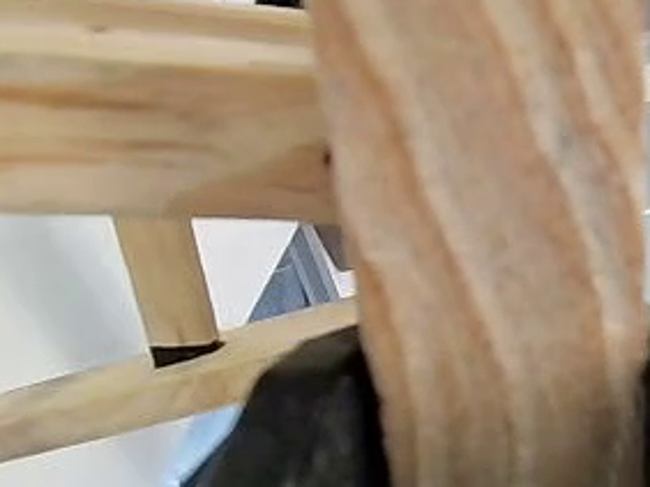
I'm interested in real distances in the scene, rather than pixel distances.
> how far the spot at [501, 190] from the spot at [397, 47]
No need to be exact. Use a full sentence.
The distance separating the spot at [501, 190] and the spot at [397, 47] is roughly 17 mm.
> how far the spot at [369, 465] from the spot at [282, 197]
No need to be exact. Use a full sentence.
The distance separating the spot at [369, 465] and the spot at [282, 197] is roughly 37 mm.
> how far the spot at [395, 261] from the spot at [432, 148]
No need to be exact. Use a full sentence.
The distance separating the spot at [395, 261] and the spot at [432, 148] is roughly 12 mm.
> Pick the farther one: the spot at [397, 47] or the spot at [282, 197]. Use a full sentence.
As for the spot at [397, 47] and the spot at [282, 197], the farther away is the spot at [282, 197].
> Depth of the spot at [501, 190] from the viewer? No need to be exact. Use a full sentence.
In this image, the depth of the spot at [501, 190] is roughly 69 mm.
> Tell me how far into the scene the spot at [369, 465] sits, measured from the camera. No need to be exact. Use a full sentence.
As far as I can tell, the spot at [369, 465] is 76 mm from the camera.
